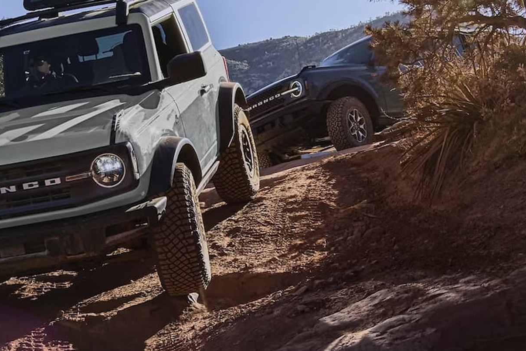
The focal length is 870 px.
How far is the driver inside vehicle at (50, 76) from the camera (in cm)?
636.7
